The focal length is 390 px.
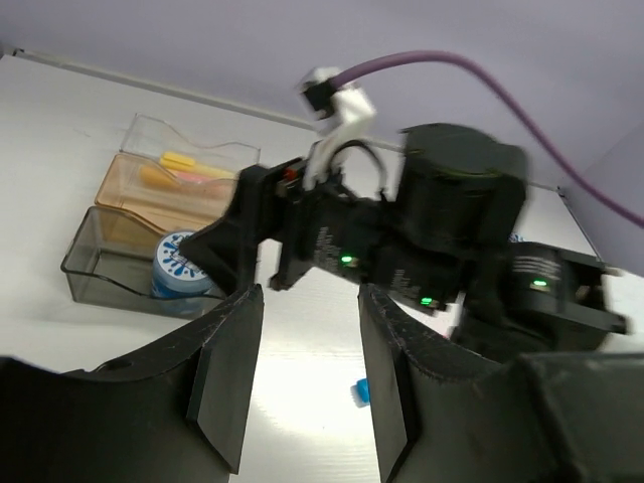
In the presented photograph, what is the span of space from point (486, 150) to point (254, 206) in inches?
5.21

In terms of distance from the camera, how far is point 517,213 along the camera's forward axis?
19.7 centimetres

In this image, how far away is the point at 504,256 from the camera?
21.2cm

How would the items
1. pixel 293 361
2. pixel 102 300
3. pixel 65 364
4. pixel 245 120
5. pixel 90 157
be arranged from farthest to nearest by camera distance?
pixel 245 120, pixel 90 157, pixel 293 361, pixel 102 300, pixel 65 364

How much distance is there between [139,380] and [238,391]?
0.06m

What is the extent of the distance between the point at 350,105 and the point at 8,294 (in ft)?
1.21

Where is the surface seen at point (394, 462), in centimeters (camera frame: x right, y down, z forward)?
(1.4, 4.2, 7.7)

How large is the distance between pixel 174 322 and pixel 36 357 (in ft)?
0.40

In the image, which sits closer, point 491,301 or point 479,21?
point 491,301

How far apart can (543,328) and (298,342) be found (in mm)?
294

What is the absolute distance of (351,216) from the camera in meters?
0.25

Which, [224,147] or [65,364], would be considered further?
[224,147]

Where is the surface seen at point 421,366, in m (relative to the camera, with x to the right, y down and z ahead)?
(0.017, 0.021, 0.069)

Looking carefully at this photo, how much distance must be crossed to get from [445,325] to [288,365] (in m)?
0.24

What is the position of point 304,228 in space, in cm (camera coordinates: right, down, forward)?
(-1.3, -1.2, 25.9)

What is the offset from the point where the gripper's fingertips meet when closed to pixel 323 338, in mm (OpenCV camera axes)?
(4, 93, 321)

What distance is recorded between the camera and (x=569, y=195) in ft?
3.22

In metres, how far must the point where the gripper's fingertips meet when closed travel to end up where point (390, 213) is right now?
0.09

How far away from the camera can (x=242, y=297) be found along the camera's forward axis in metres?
0.12

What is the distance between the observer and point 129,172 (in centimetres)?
47.1

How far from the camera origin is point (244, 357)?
114 mm

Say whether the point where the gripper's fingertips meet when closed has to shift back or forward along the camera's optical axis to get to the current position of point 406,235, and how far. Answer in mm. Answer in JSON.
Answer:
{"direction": "forward", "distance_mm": 73}

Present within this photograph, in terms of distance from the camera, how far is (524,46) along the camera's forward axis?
679 mm

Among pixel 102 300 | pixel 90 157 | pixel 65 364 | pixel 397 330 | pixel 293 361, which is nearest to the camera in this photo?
pixel 397 330

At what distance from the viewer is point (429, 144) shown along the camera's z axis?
20.2 centimetres

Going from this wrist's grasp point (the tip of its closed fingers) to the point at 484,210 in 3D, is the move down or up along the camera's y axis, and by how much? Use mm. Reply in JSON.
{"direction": "up", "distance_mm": 35}

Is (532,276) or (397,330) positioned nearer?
(397,330)
